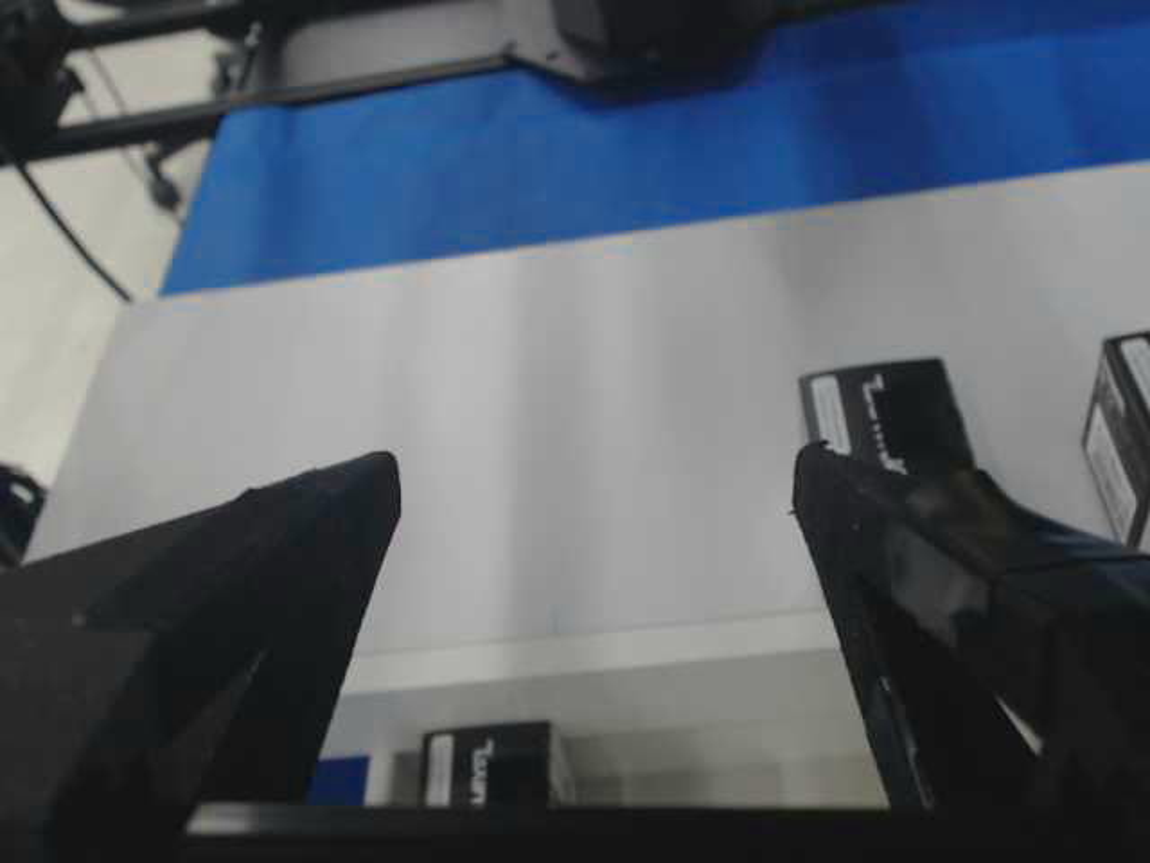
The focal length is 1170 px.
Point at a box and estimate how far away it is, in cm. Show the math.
Pixel: (486, 765)
Opposite edges: (423, 768), (565, 763)
Size in the image = √((565 - 423)² + (768 - 763)²) = 142 px
True size ≈ 4.9 cm
Distance from the camera = focal length × true size / size in the image = 1170 × 4.9 / 142 = 40.4 cm
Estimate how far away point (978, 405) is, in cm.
43.4
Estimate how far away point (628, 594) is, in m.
0.405
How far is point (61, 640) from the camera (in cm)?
8.5
